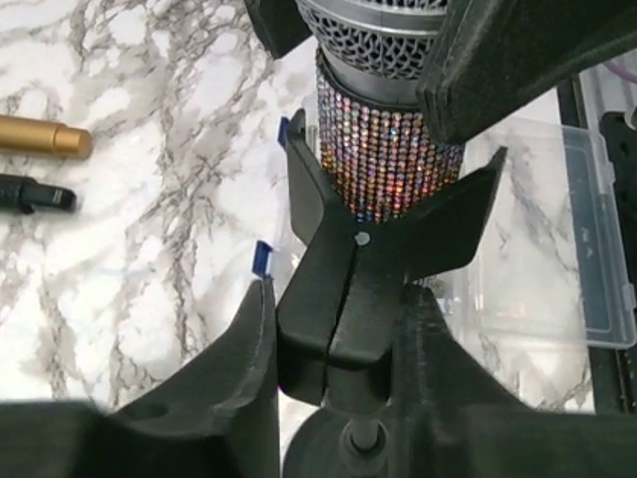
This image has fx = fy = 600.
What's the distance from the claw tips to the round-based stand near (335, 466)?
10.5 centimetres away.
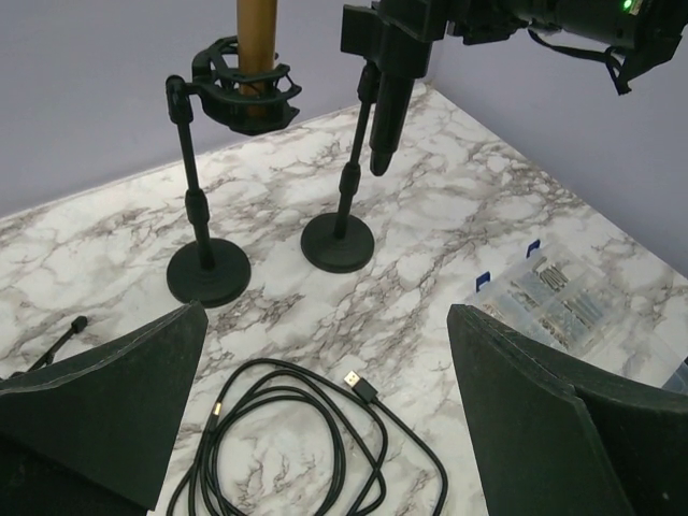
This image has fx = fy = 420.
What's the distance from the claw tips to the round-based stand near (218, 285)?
43.1 centimetres away.
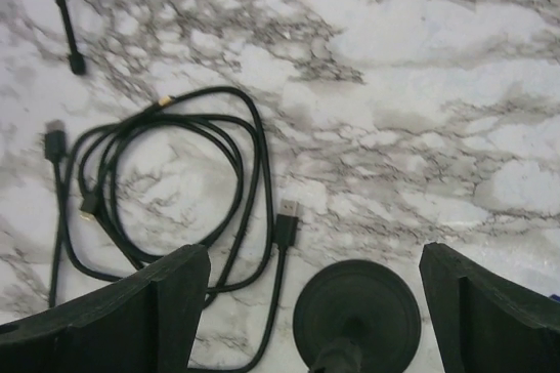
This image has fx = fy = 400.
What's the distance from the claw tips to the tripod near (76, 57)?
39.3 centimetres away.
